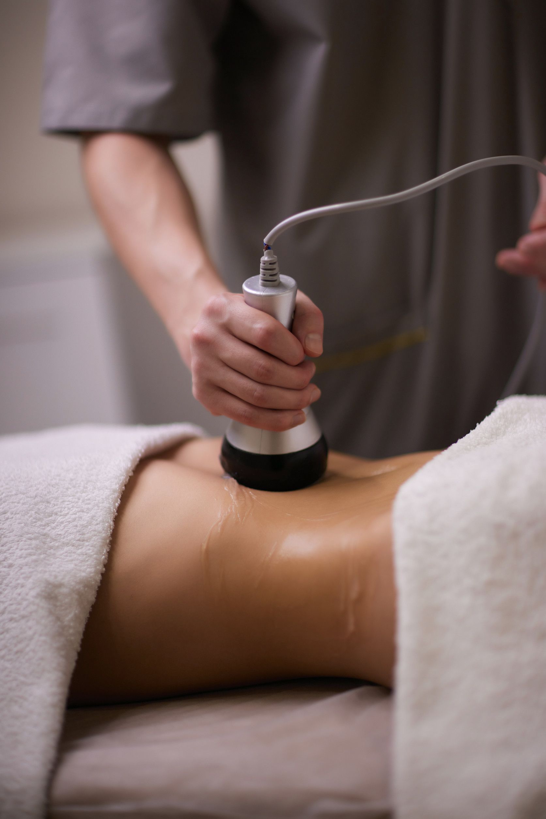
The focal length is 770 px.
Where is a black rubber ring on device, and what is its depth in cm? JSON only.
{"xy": [276, 467], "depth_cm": 60.5}
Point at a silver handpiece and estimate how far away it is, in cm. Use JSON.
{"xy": [283, 313], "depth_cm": 56.1}
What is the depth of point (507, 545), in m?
0.483
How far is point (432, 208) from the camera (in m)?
0.855
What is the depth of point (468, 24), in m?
0.755
